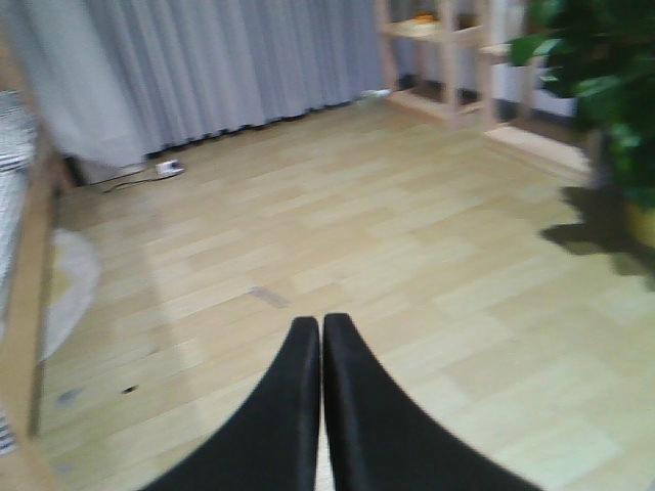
**Question:** Can you tell me whether the point at x=297, y=387 or the point at x=104, y=351 is closer to the camera? Return JSON.
**Answer:** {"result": "point at x=297, y=387"}

**Question:** Judge whether the point at x=166, y=225 lies more than 400 centimetres away from the camera. Return JSON.
**Answer:** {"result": false}

**Question:** Determine the distance from the point at x=166, y=225 to the point at x=590, y=430. Use cm. Return JSON.
**Answer:** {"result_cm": 176}

**Question:** What depth does the camera see the point at x=100, y=117 at, in cm? Return JSON.
**Answer:** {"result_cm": 272}

**Question:** Which of the point at x=590, y=430 and the point at x=383, y=395 is at the greater distance from the camera? Return JSON.
**Answer:** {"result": "point at x=590, y=430"}

**Question:** Give the 3D distance separating the point at x=383, y=395 and the point at x=381, y=277. Use cm. Return JSON.
**Answer:** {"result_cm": 145}

**Question:** depth from camera for the point at x=381, y=277
Use cm. Return JSON.
**Answer:** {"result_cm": 151}

